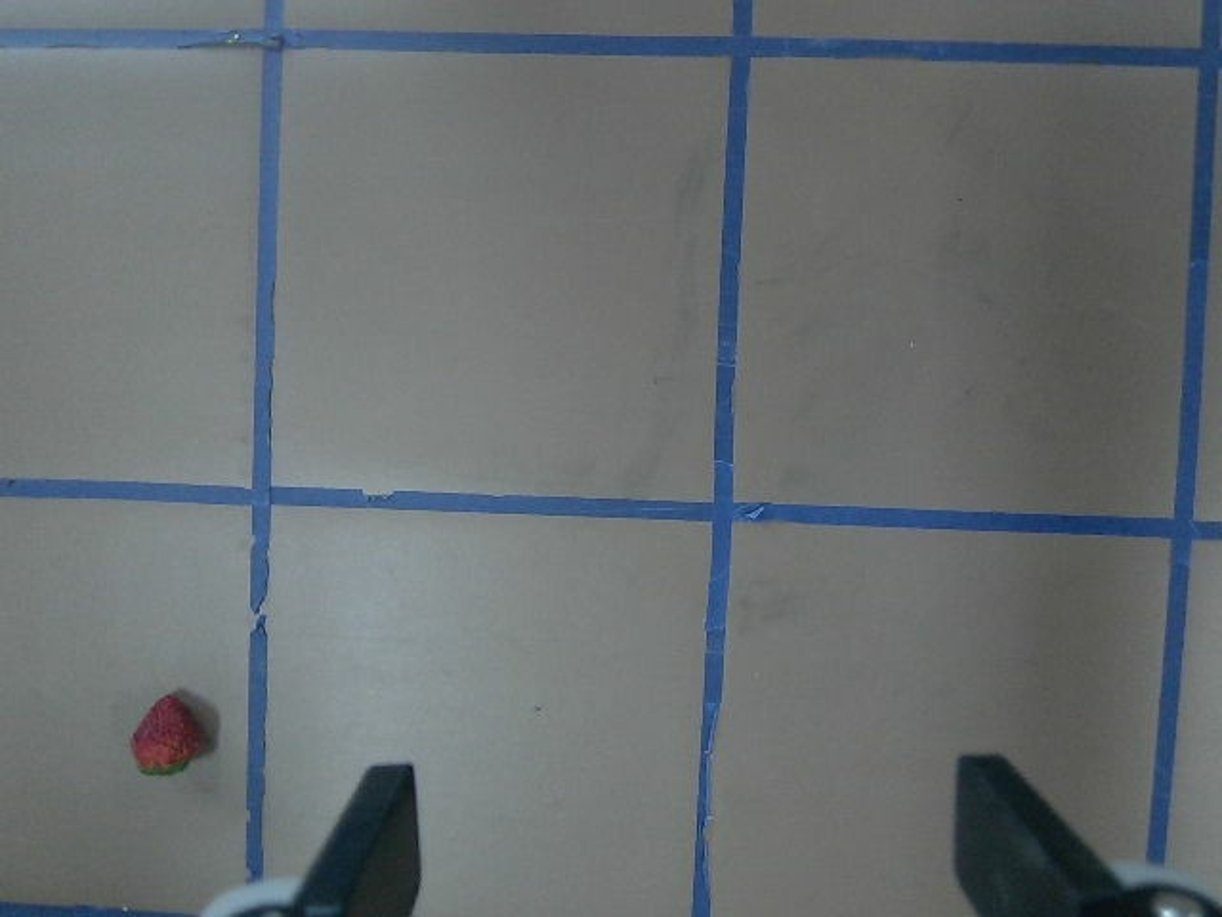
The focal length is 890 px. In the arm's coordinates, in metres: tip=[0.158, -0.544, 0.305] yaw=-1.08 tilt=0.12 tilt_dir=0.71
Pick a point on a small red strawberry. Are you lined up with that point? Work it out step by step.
Small red strawberry: at (167, 736)
Spot straight below the gripper: (659, 578)
Gap right in the image ≈ -0.259 m
Gap up in the image ≈ -0.075 m
Image right, in the arm's axes = (cos(yaw), sin(yaw)) = (cos(-1.08), sin(-1.08)) = (0.471, -0.882)
Image up, in the arm's axes = (-sin(yaw), cos(yaw)) = (0.882, 0.471)
Move = gap right × image right + gap up × image up = -0.259 × (0.471, -0.882) + (-0.075) × (0.882, 0.471) = (-0.188, 0.193) m
New position = tip + move = (0.158, -0.544) + (-0.188, 0.193) = (-0.030, -0.351) m
Distance to move = √((-0.188)² + 0.193²) = 0.269 m
Lined up (within 0.02 m)? 0.269 ≥ 0.02, so no
